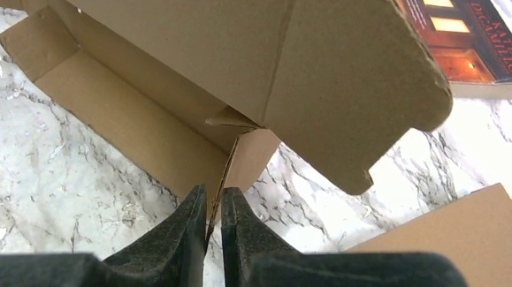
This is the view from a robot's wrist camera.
The direction the paper box at pixel (469, 231) must move sideways to be horizontally centred in the image is left.
Horizontal side of the fingertips where the dark red-brown rectangular paperback book at pixel (463, 31) appears: right
Sliding the paper box at pixel (469, 231) over to the dark red-brown rectangular paperback book at pixel (463, 31) would move it in the image in this vertical direction: up.
